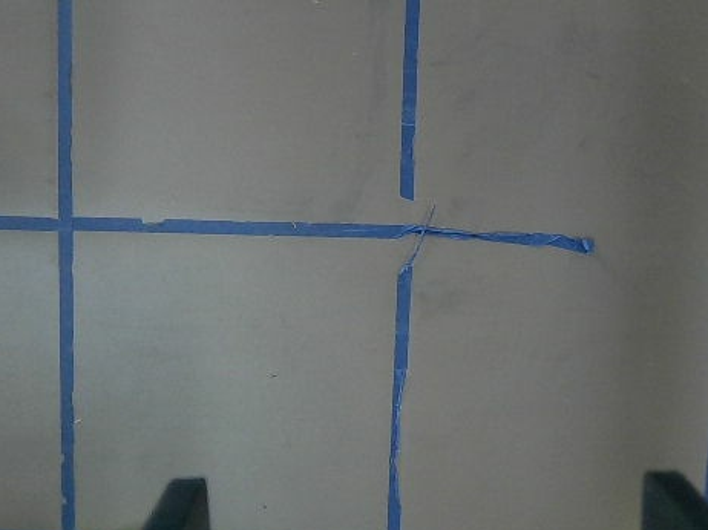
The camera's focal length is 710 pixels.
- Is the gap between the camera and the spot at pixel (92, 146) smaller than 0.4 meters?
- no
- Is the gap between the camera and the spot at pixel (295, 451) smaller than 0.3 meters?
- no
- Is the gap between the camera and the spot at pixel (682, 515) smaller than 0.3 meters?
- yes
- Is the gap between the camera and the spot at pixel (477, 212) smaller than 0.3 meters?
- no
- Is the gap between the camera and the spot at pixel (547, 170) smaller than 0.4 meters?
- no
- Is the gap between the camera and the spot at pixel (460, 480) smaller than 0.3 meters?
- no
